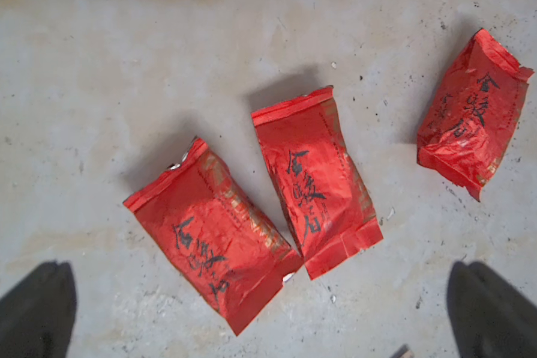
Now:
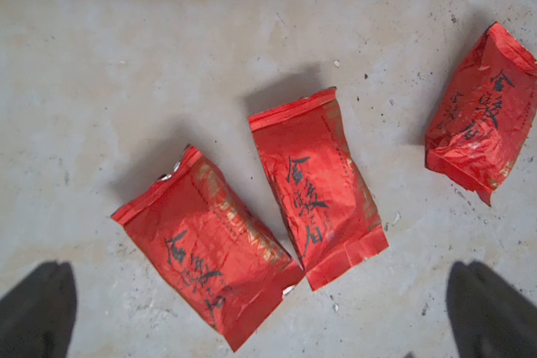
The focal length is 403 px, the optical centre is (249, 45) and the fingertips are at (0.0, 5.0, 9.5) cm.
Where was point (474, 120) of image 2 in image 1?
[462, 119]
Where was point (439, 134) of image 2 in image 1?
[430, 132]
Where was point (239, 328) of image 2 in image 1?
[242, 314]
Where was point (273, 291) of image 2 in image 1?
[274, 277]
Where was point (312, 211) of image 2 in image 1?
[311, 202]
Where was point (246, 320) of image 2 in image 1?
[248, 306]
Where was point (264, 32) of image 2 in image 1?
[267, 35]
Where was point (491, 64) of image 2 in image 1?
[477, 67]
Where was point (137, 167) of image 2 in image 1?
[147, 159]
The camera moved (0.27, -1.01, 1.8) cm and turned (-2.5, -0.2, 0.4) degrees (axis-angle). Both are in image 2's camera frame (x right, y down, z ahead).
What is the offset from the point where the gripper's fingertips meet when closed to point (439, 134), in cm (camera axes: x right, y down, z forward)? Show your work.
In image 1: (430, 132)
Lens distortion: small
Without the rotation = (430, 132) rotated by (2.5, 0.2, -0.4) degrees = (431, 113)
Parallax in y = 113 − 134 = -21 px
Pixels from centre = 113 − 45 = 68 px
Depth = (focal length × move down − pixels from centre × move ahead) / parallax = (403 × (-1.01) − 68 × 1.8) / (-21) = (-407.03 − 122.4) / (-21) = -529.43 / (-21) = 25.2 cm
Right of the camera ≈ 11.8 cm
Down from the camera ≈ 5.2 cm
From the fingertips = (right, down, depth) − fingertips = (11.8, 5.2, 25.2) − (0.0, 5.0, 9.5) = (11.8, 0.2, 15.7) cm
Between the fingers? no
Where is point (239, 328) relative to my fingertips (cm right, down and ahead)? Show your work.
In image 1: (242, 314)
Lens distortion: small
Without the rotation = (242, 314) rotated by (2.5, 0.2, -0.4) degrees = (245, 289)
Parallax in y = 289 − 328 = -39 px
Pixels from centre = 289 − 45 = 244 px
Depth = (focal length × move down − pixels from centre × move ahead) / parallax = (403 × (-1.01) − 244 × 1.8) / (-39) = (-407.03 − 439.2) / (-39) = -846.23 / (-39) = 21.7 cm
Right of the camera ≈ -0.6 cm
Down from the camera ≈ 14.2 cm
From the fingertips = (right, down, depth) − fingertips = (-0.6, 14.2, 21.7) − (0.0, 5.0, 9.5) = (-0.6, 9.2, 12.2) cm
Between the fingers? no
